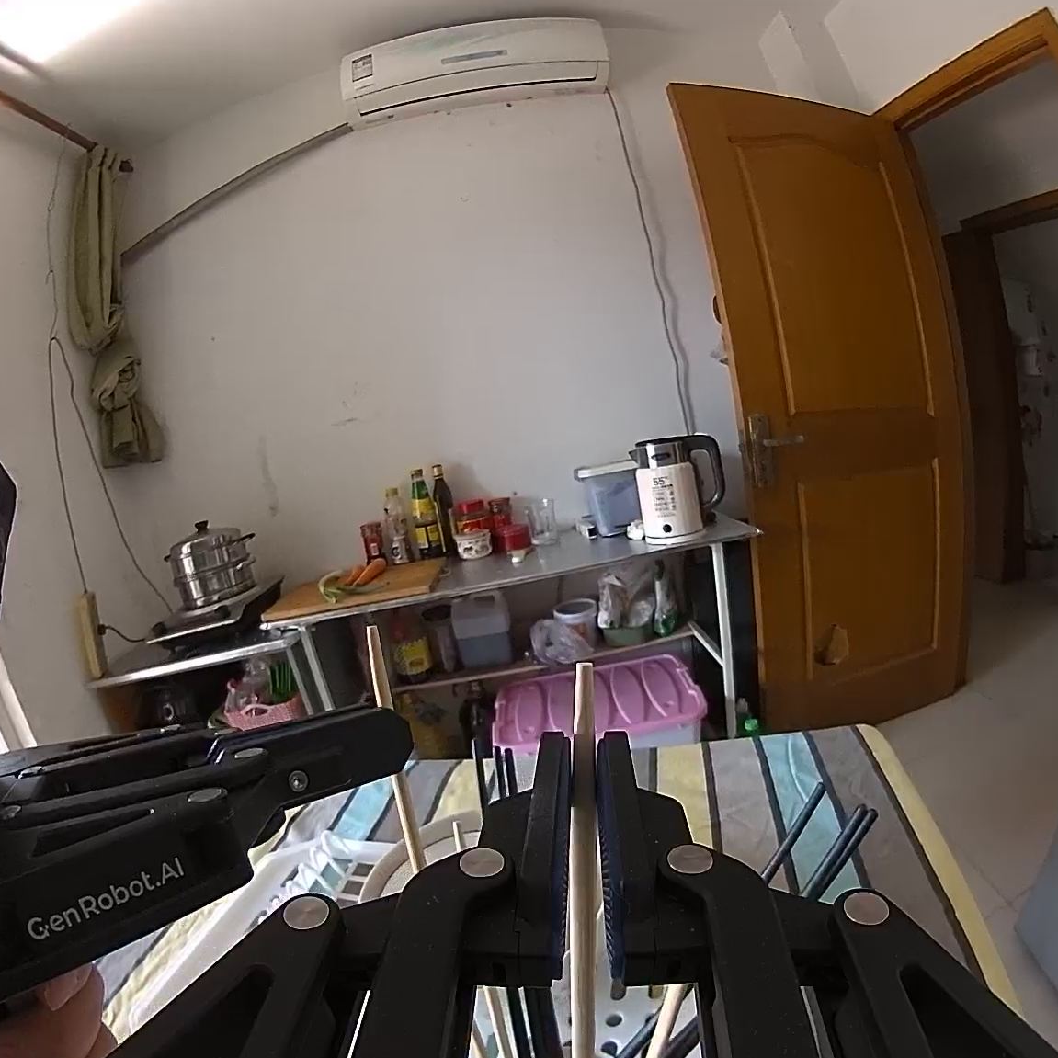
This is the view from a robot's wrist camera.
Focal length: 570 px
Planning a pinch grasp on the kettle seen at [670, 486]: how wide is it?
Around 203 millimetres, I'd say.
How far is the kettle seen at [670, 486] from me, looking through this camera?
1236 millimetres from the camera.
